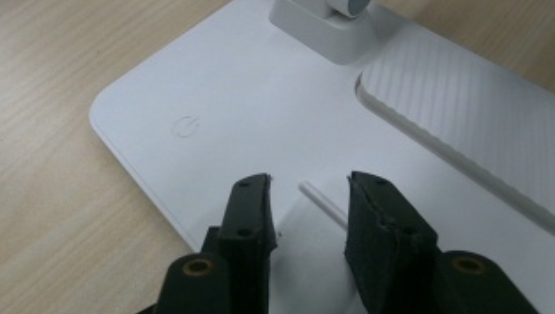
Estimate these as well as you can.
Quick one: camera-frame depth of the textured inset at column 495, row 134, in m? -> That's 0.119 m.
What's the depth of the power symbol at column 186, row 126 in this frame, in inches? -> Maybe 5.6 in.
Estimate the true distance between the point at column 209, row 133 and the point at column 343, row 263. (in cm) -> About 6.7 cm apart.
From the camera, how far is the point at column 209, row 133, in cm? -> The point at column 209, row 133 sits about 13.9 cm away.
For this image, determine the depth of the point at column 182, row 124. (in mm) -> Looks like 143 mm.
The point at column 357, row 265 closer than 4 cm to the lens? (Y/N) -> N
